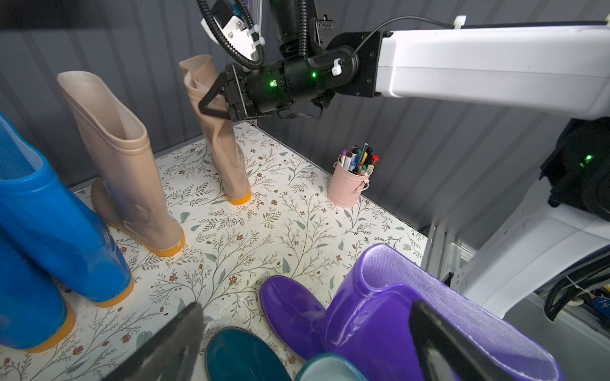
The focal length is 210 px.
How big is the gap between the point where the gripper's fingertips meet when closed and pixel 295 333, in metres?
0.28

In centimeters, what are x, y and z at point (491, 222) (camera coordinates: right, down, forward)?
(47.5, 7.8, 54.2)

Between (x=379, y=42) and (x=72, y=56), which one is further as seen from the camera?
(x=72, y=56)

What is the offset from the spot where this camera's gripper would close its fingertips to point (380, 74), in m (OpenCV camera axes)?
(0.081, -0.167, 0.135)

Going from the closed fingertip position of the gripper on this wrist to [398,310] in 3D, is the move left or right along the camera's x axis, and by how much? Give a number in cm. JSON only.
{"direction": "right", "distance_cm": 8.4}

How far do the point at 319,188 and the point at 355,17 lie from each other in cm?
40.4

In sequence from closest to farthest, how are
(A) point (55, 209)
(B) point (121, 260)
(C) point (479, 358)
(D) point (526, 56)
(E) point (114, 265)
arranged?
(C) point (479, 358) < (D) point (526, 56) < (A) point (55, 209) < (E) point (114, 265) < (B) point (121, 260)

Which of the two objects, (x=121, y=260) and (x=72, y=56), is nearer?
(x=121, y=260)

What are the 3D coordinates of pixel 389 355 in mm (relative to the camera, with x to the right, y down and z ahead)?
(86, 157, 216)

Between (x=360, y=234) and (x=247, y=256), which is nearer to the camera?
(x=247, y=256)

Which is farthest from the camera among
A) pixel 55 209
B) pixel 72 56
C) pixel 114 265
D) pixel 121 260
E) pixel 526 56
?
pixel 72 56

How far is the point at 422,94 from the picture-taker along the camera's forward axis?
223 mm

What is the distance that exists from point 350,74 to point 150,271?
45.0cm

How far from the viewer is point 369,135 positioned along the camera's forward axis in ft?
2.02

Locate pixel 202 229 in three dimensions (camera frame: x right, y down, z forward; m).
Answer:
(-0.225, 0.081, 0.469)

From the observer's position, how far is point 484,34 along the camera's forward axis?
0.599 feet

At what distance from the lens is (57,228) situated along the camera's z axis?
0.21 metres

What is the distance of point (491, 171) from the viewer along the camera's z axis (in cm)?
49.1

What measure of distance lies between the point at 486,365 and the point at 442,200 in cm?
61.9

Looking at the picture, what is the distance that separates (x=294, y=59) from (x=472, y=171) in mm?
494

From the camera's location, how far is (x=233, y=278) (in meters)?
0.41

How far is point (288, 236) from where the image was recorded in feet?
1.65

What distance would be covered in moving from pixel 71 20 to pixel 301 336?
629 millimetres

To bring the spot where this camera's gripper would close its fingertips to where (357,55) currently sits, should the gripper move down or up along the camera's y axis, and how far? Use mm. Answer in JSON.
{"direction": "up", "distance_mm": 188}

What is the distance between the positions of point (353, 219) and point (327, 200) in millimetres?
87

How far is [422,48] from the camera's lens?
0.672 ft

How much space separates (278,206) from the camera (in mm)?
556
